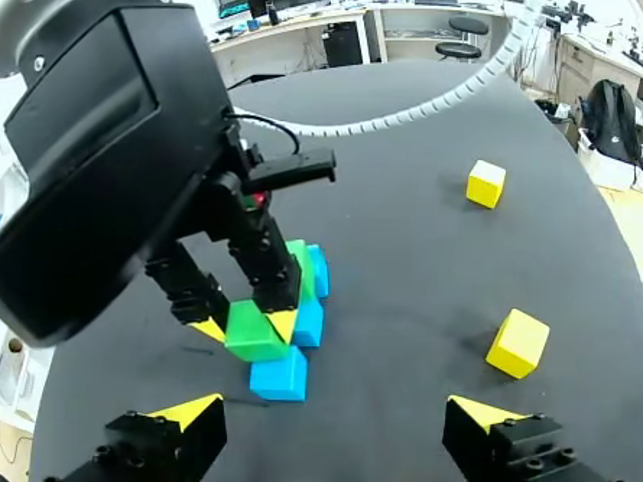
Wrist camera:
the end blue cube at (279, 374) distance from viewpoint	0.172 m.
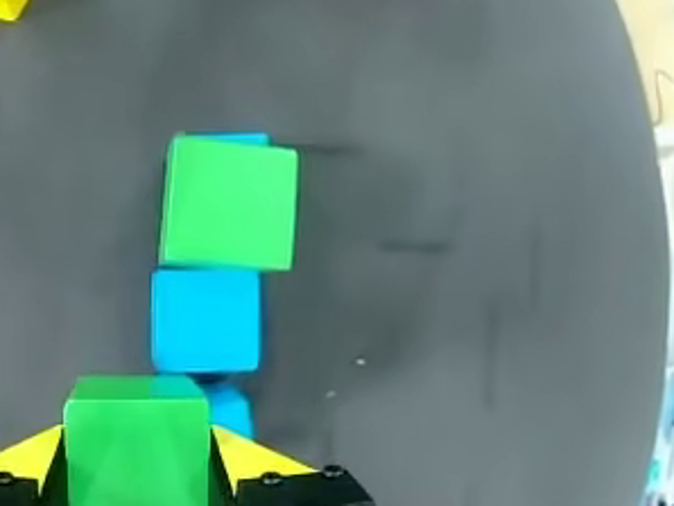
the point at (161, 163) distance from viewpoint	0.159 m.
